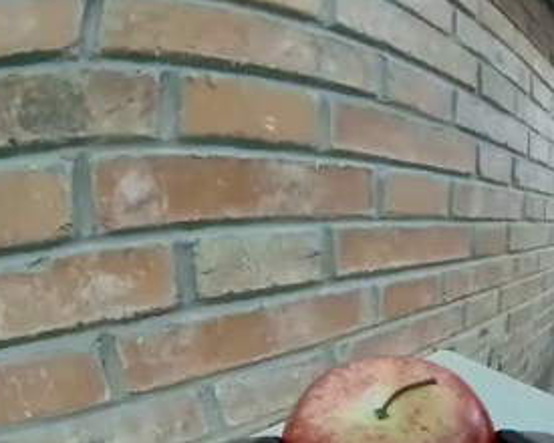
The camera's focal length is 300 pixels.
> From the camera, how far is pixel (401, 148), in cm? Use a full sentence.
Seen from the camera, pixel (401, 148) lies at a depth of 30.0cm.
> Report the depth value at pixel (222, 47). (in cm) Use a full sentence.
The camera sees pixel (222, 47) at a depth of 22.8cm.
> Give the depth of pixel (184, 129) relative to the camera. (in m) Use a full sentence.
Pixel (184, 129) sits 0.222m from the camera.
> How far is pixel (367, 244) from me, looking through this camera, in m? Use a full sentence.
Pixel (367, 244) is at a depth of 0.288m.
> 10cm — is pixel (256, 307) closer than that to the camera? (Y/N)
N.
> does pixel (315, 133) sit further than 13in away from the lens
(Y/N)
N.
